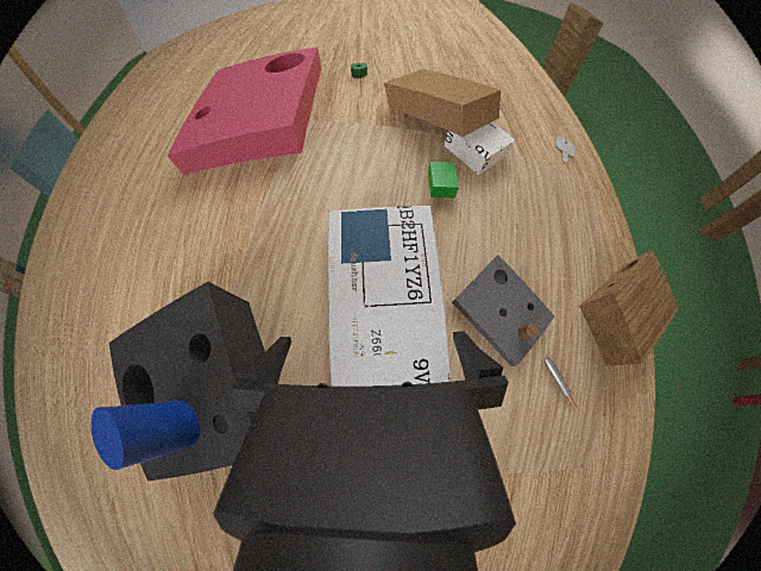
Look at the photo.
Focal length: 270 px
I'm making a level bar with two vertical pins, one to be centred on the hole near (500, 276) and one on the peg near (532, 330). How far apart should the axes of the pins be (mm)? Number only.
47
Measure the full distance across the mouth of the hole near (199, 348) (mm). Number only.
18
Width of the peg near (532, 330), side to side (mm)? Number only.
10
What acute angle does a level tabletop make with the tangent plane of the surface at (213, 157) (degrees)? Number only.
90
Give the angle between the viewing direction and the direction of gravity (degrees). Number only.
16
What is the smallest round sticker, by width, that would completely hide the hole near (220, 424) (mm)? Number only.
11
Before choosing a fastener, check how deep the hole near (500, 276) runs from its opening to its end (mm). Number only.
6
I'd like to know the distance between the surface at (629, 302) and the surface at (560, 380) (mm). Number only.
85
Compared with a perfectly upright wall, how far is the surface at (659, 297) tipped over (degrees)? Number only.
90
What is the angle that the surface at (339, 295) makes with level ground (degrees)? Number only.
0
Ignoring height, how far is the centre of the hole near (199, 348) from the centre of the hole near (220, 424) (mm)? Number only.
46
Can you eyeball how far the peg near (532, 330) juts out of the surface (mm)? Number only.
15
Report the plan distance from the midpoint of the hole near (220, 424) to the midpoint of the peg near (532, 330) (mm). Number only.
207
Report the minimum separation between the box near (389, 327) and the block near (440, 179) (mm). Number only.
23
